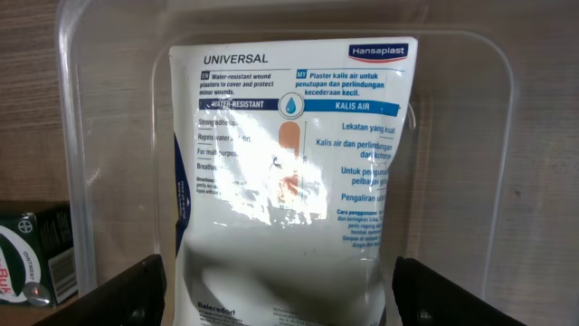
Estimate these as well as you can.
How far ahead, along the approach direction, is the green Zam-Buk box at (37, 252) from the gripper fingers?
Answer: The green Zam-Buk box is 6.5 cm ahead.
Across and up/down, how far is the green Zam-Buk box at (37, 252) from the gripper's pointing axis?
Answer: Move 15.2 cm left and 5.2 cm down.
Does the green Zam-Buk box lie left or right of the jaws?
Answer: My answer: left.
